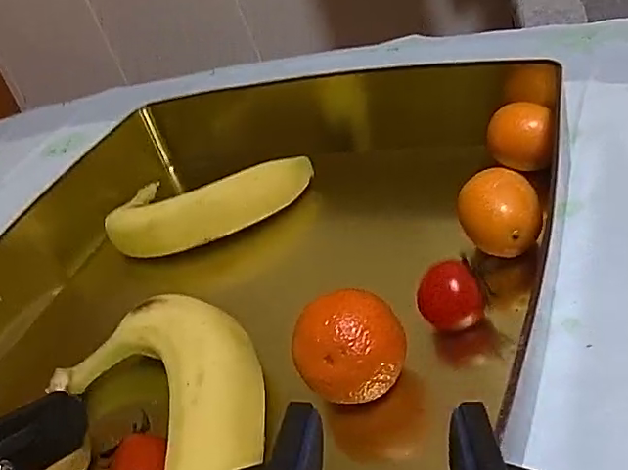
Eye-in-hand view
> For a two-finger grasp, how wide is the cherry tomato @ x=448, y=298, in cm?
2.5 cm
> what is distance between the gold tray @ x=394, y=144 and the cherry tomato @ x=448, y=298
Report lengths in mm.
145 mm
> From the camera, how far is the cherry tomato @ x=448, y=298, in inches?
8.7 in
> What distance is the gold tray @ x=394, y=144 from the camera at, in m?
0.340 m
